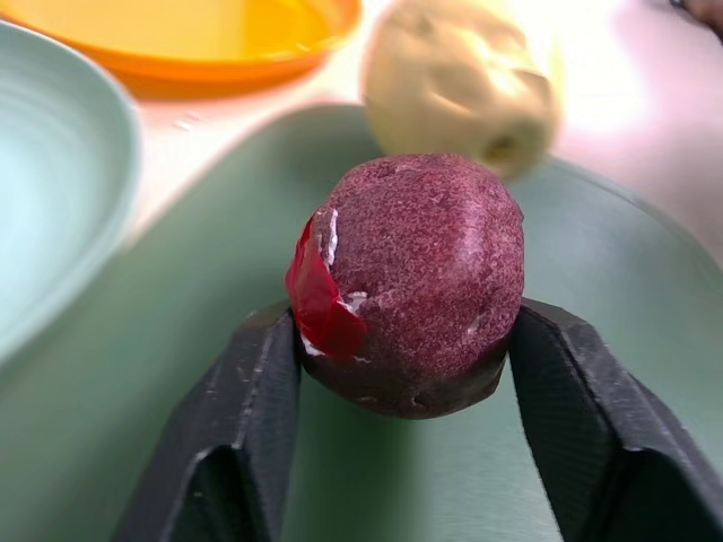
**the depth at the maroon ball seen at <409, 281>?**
~82 mm.

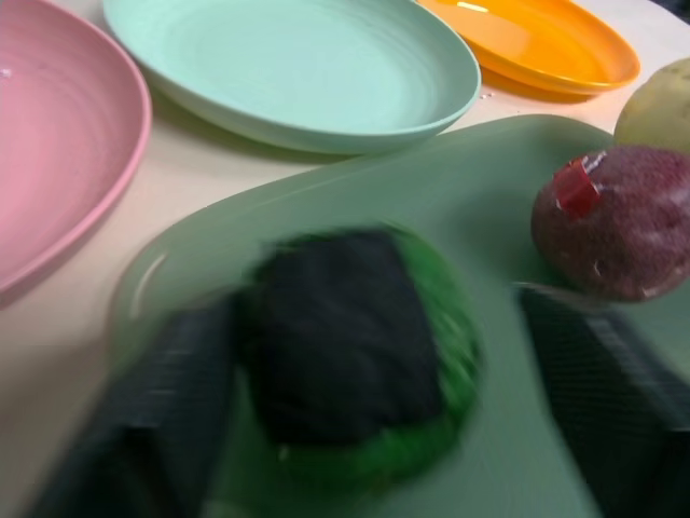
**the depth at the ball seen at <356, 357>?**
~77 mm.

